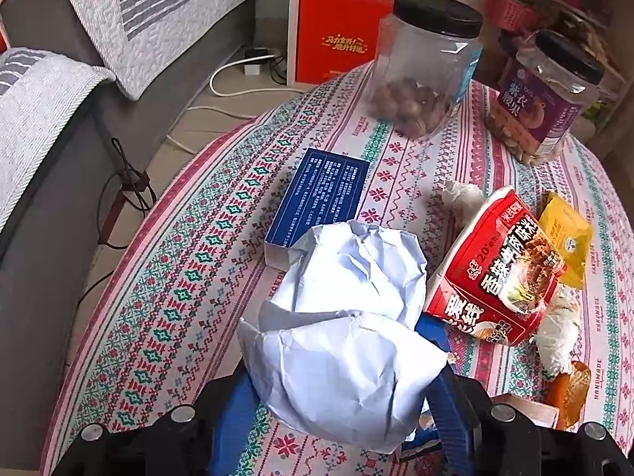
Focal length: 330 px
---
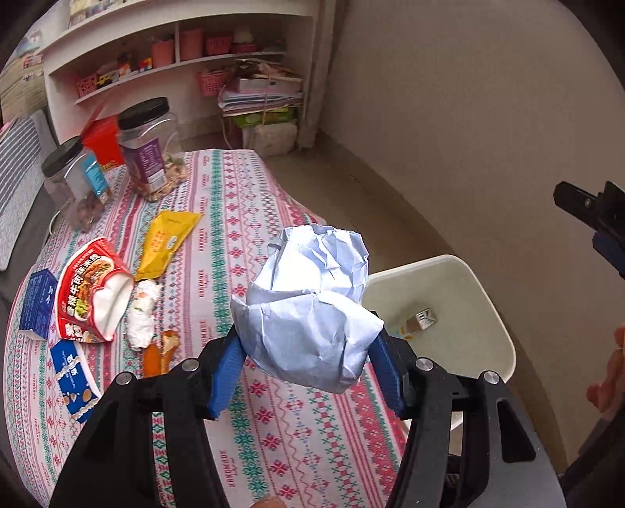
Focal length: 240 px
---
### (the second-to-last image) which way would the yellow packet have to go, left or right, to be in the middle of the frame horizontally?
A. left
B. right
A

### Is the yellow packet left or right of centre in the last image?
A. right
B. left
B

